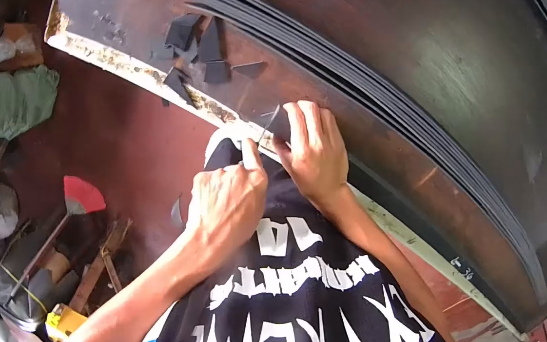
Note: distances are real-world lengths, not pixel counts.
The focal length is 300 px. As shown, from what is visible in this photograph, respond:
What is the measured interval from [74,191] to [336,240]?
1617 mm

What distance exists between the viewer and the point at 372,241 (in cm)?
37.0

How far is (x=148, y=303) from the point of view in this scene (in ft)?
0.83

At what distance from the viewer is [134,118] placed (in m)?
1.39

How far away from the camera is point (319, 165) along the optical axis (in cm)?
36.2

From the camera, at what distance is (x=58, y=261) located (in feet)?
4.00

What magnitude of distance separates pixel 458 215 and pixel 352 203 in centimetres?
25.4

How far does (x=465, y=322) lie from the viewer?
181.4 centimetres

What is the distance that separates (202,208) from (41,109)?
51.94 inches

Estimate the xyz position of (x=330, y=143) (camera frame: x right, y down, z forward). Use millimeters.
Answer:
(71, -34, 363)

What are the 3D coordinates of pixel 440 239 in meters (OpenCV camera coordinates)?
(0.314, 0.114, 0.482)

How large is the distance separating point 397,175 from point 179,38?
363mm

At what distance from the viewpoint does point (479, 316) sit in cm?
173.6

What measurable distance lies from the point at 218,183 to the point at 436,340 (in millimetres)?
264

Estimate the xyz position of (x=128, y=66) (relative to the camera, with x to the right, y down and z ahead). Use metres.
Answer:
(-0.200, -0.155, 0.377)

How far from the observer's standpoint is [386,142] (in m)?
0.41

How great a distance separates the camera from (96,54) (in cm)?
36.3

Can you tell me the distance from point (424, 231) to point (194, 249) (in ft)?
1.29
